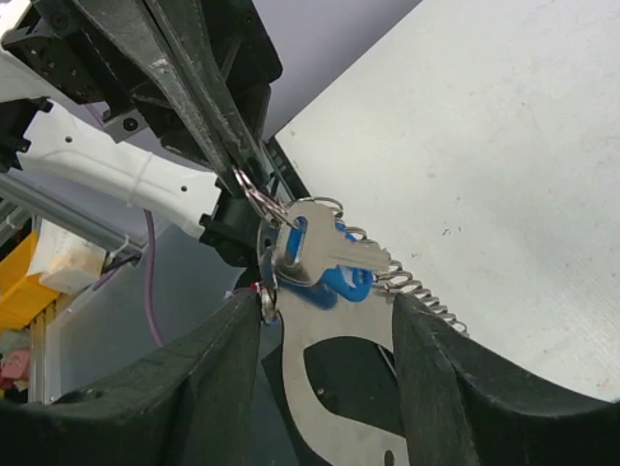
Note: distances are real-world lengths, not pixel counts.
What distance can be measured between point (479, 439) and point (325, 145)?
69.6 centimetres

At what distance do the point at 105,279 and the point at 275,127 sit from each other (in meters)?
0.406

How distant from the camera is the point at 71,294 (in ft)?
3.193

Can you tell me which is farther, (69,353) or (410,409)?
(69,353)

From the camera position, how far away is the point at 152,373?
0.281 ft

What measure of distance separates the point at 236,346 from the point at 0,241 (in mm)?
1421

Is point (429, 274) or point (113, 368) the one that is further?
point (113, 368)

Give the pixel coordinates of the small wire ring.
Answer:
[255,201]

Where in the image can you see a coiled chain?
(427, 303)

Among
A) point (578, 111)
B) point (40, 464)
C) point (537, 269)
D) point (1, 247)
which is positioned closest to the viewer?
point (40, 464)

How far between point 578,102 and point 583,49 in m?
0.077

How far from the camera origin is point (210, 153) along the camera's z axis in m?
0.151

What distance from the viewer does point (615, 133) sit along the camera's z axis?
1.579 feet

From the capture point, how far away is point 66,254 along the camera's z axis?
0.904 metres

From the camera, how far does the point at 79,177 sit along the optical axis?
0.520 m

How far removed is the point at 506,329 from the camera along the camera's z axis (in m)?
0.456

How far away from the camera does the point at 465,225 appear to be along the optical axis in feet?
1.753

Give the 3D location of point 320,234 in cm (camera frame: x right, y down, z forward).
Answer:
(0.4, 0.1, 17.6)

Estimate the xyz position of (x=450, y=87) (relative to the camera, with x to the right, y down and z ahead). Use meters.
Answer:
(0.182, -0.189, 0.644)
